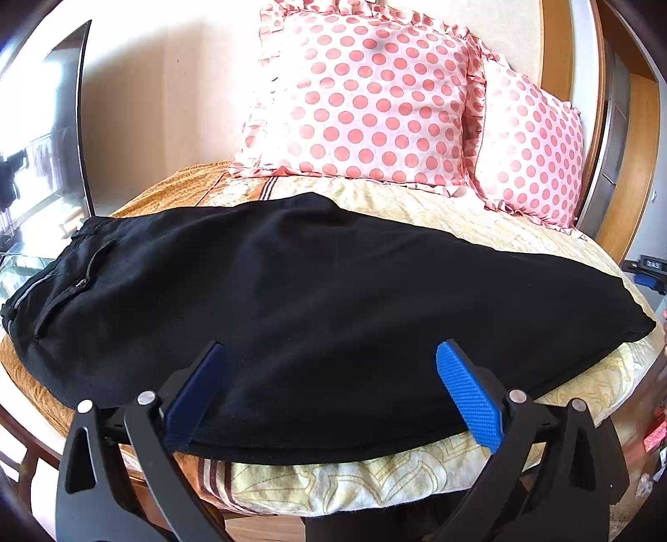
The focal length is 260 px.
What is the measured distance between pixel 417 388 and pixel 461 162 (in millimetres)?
530

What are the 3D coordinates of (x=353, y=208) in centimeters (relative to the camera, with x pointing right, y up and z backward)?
(2.9, 9.0, -35.2)

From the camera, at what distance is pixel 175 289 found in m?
0.168

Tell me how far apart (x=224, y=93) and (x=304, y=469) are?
707 millimetres

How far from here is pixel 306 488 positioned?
0.090 metres

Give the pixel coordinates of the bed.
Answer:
[459, 217]

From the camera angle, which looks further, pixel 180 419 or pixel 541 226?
pixel 541 226

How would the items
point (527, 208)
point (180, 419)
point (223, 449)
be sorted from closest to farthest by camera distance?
point (180, 419) < point (223, 449) < point (527, 208)

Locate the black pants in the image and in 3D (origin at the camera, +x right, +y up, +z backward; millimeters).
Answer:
(317,300), at (-11, -21, -187)

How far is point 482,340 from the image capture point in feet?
0.568

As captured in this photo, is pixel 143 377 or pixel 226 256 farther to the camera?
pixel 226 256

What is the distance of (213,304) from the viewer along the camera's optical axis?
16.9 centimetres

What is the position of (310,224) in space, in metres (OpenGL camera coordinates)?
(-0.023, 0.049, -0.262)

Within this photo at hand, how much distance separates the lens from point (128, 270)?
0.156m

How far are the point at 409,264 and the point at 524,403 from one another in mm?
192

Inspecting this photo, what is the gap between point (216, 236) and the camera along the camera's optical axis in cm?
21.9

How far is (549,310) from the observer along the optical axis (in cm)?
20.6

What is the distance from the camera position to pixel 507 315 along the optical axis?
19.9 centimetres

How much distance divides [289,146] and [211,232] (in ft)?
1.002
